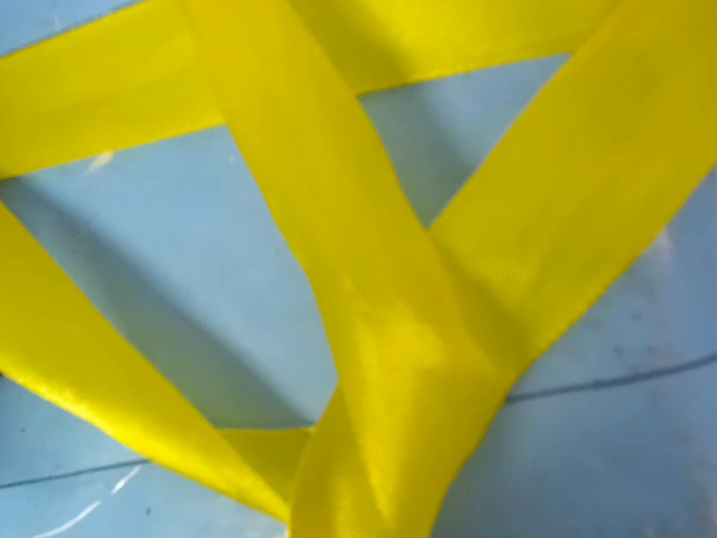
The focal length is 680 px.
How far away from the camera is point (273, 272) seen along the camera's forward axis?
0.10m

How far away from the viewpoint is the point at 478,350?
0.273 feet

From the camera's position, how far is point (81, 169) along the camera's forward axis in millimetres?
107

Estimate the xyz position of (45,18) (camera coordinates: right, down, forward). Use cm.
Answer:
(-5.2, -3.8, 10.8)

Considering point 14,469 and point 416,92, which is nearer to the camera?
point 416,92

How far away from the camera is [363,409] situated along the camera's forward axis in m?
0.09

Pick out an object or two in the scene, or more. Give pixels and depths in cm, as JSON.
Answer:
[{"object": "light blue box", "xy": [163, 239], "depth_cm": 10.2}, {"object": "yellow ribbon", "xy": [396, 322], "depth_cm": 8.4}]

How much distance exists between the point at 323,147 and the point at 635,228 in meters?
0.04

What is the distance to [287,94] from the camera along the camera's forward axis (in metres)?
0.09

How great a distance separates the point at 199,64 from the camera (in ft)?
0.32

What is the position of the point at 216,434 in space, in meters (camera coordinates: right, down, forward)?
(-0.021, 0.022, 0.098)

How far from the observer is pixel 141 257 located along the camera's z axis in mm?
104

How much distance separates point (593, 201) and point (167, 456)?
0.07m

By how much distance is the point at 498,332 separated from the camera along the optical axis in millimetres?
84

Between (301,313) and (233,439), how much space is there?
0.02 meters

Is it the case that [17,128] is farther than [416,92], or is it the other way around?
[17,128]
